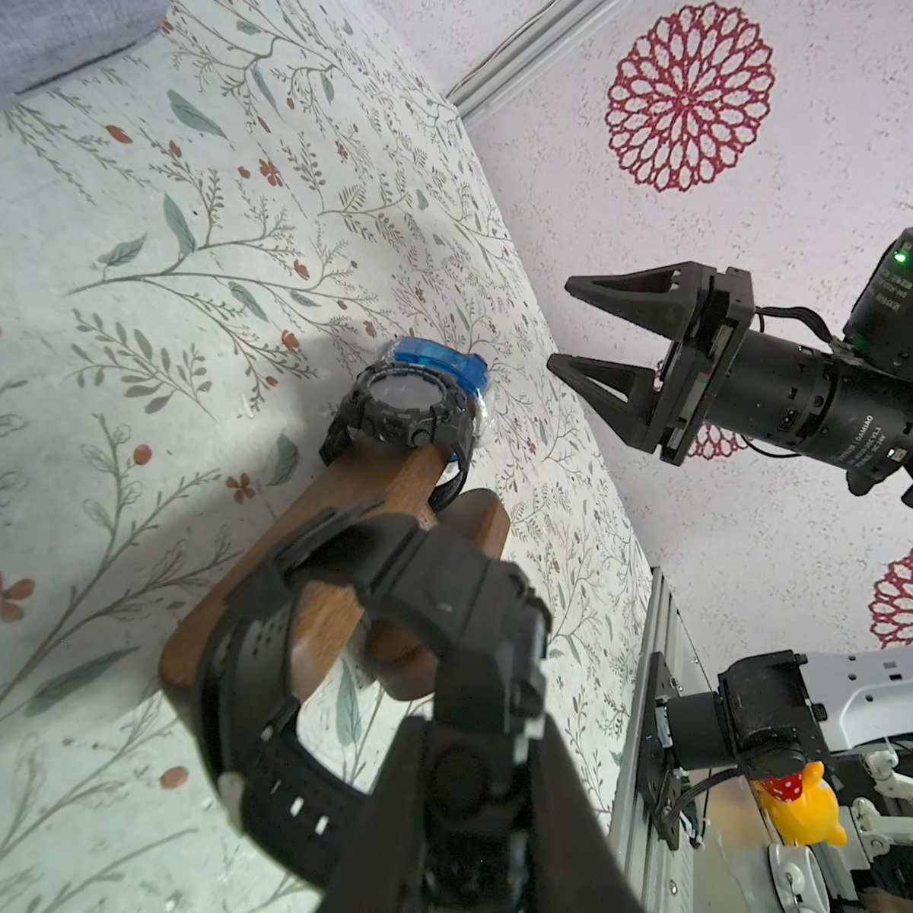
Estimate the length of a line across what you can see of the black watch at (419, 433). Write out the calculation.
Actual span ≈ 6.2 cm
Opposite edges: (343, 400), (470, 455)
Apparent span = sqrt((470 - 343)^2 + (455 - 400)^2) = 138 px
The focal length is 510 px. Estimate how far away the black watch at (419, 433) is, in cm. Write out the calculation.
Depth = focal length * actual span / apparent span = 510 * 6.2 / 138 = 22.9 cm
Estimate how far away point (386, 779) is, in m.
0.07
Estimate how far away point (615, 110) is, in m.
0.73
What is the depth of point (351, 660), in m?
0.21
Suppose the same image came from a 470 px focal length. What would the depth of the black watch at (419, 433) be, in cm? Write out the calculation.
Depth = focal length * actual span / apparent span = 470 * 6.2 / 138 = 21.1 cm
